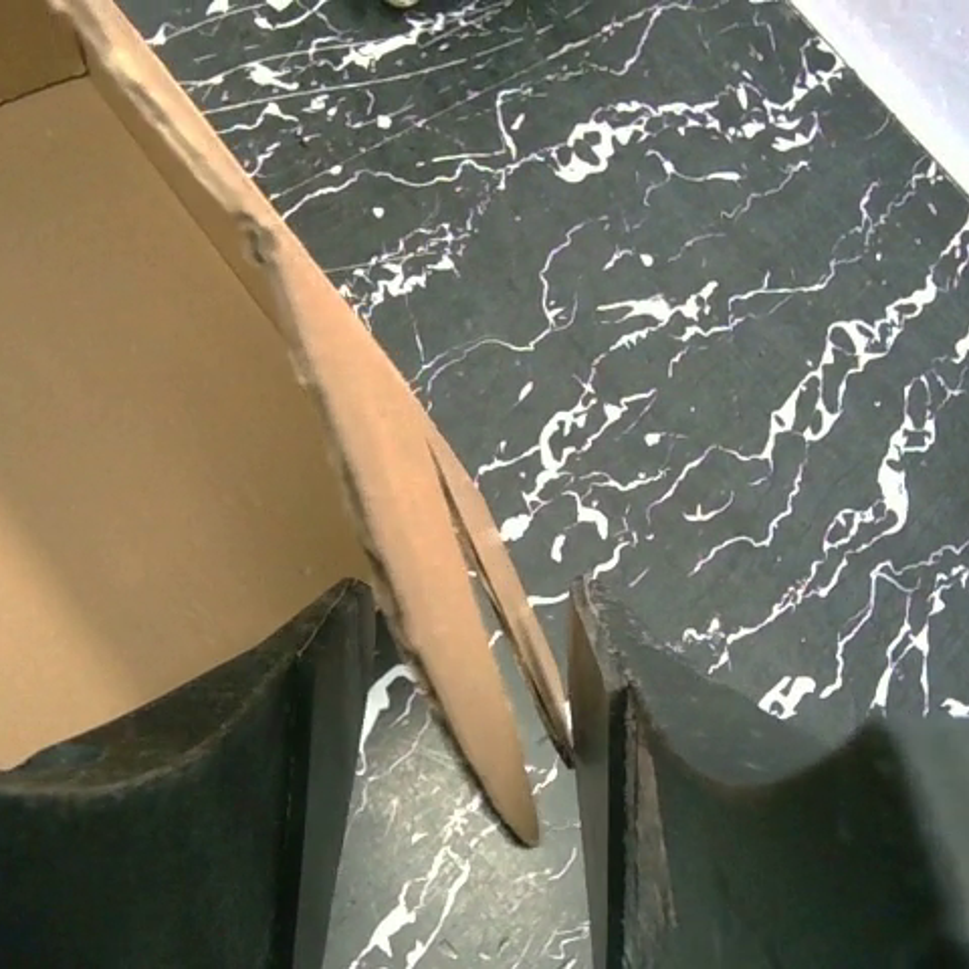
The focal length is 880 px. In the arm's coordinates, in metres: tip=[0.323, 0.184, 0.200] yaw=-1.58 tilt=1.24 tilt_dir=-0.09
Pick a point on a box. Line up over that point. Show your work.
Box: at (47, 435)
Where the gripper would land: (361, 716)
Offset right in the picture ≈ -0.119 m
Offset up in the picture ≈ 0.097 m
Picture right, in the arm's axes = (cos(yaw), sin(yaw)) = (cos(-1.58), sin(-1.58)) = (-0.009, -1.000)
Picture up, in the arm's axes = (-sin(yaw), cos(yaw)) = (1.000, -0.009)
Move = offset right · picture right + offset up · picture up = -0.119 · (-0.009, -1.000) + 0.097 · (1.000, -0.009) = (0.098, 0.118) m
Target = tip + move = (0.323, 0.184) + (0.098, 0.118) = (0.421, 0.302) m
Distance to move = √(0.098² + 0.118²) = 0.153 m
Lined up already (within 0.02 m)? 0.153 ≥ 0.02, so no
